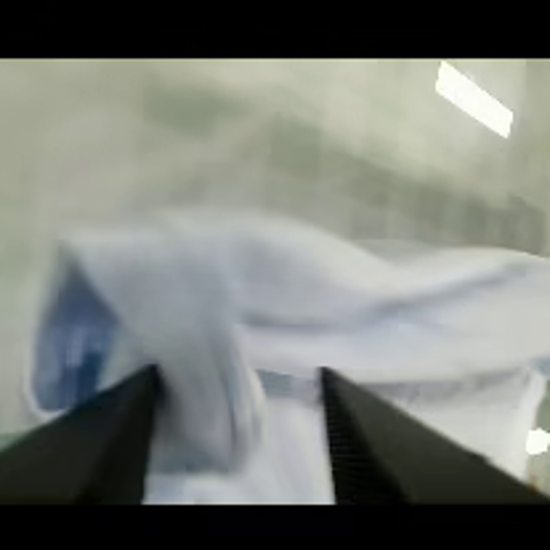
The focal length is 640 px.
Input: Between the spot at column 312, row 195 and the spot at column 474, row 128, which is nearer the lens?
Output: the spot at column 312, row 195
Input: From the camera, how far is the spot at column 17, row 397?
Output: about 21.4 cm
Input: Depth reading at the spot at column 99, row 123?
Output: about 23.1 cm
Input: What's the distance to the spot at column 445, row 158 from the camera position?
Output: about 44.7 cm
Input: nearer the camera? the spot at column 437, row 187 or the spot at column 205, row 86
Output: the spot at column 205, row 86
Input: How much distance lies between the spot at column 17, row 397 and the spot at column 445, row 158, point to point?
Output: about 33.4 cm
